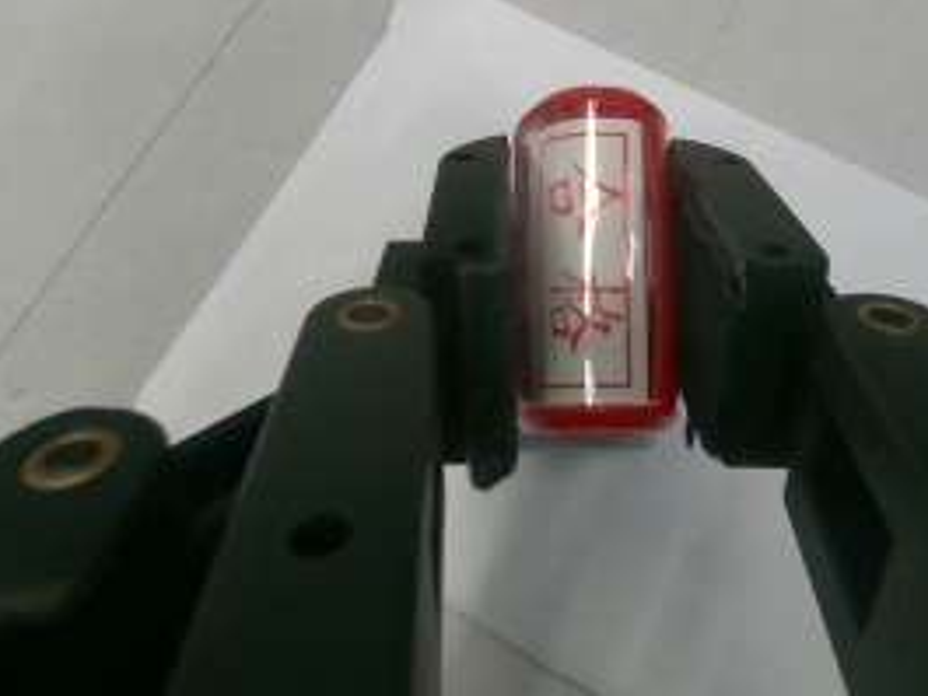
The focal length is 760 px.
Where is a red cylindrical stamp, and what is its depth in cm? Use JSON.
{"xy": [593, 285], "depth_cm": 10.2}
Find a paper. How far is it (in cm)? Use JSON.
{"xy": [625, 564], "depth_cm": 13.2}
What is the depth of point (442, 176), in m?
0.104
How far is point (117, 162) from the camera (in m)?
0.152
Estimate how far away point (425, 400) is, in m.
0.068
